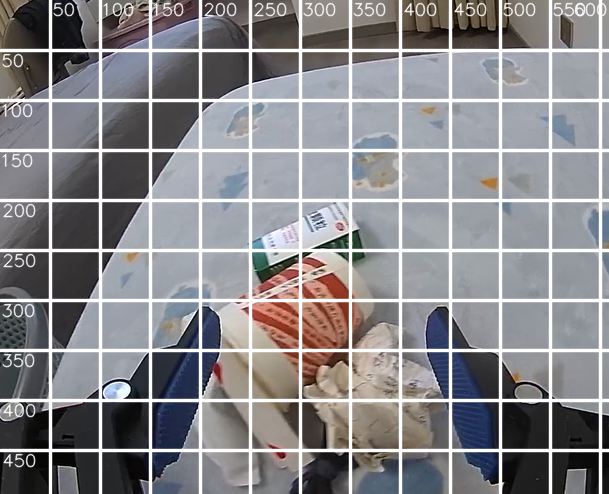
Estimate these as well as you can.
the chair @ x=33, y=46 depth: 1.45 m
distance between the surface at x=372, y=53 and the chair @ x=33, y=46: 1.76 m
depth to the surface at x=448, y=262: 0.26 m
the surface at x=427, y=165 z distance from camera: 0.33 m
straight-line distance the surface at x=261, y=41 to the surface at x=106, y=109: 1.77 m
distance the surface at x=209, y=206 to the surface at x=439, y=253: 0.23 m
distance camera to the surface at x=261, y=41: 2.13 m
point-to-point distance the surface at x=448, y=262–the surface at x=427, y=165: 0.11 m
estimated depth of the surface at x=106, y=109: 0.68 m
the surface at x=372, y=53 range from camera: 1.57 m
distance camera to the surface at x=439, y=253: 0.26 m
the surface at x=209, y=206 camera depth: 0.38 m
